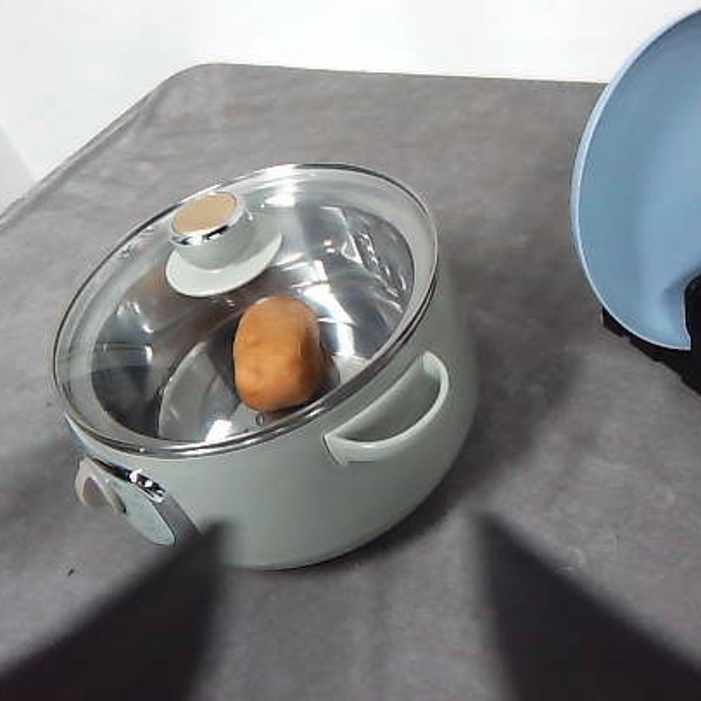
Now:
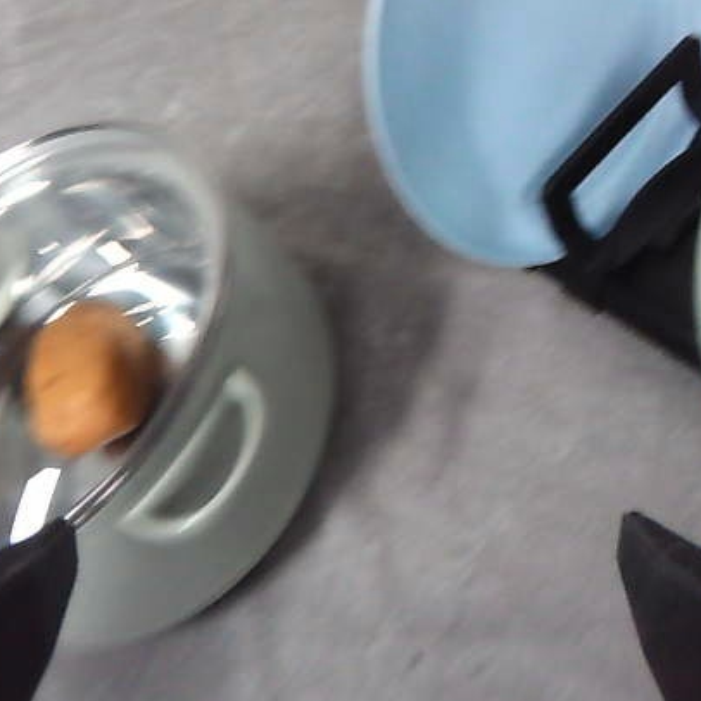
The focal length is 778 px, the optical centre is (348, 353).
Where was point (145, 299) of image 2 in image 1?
[330, 315]
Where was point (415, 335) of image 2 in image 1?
[545, 391]
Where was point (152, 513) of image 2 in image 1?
[347, 437]
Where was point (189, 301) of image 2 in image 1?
[363, 320]
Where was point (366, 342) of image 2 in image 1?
[500, 389]
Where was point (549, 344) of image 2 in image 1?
[664, 417]
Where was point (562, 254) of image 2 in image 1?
[688, 347]
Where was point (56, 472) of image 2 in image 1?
[227, 423]
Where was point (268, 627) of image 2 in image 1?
[380, 592]
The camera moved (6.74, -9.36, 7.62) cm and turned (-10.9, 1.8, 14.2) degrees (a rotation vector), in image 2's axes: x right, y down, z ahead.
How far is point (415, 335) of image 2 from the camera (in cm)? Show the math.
In image 1: (545, 391)
Lens distortion: small
With the camera's turn undone = (545, 391) rotated by (10.9, -1.8, -14.2) degrees = (507, 197)
Shift in y = 197 - 335 = -138 px
Pixels from centre = 197 - 353 = -156 px
Depth = (focal length * move down - pixels from centre * move ahead) / shift = (778 * (-9.36) - (-156) * 7.62) / (-138) = (-7282.08 - (-1188.72)) / (-138) = -6093.36 / (-138) = 44.2 cm
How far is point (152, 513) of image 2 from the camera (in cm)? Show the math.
In image 1: (347, 437)
Lens distortion: small
With the camera's turn undone = (347, 437) rotated by (10.9, -1.8, -14.2) degrees = (325, 291)
Shift in y = 291 - 513 = -222 px
Pixels from centre = 291 - 353 = -62 px
Depth = (focal length * move down - pixels from centre * move ahead) / shift = (778 * (-9.36) - (-62) * 7.62) / (-222) = (-7282.08 - (-472.44)) / (-222) = -6809.64 / (-222) = 30.7 cm
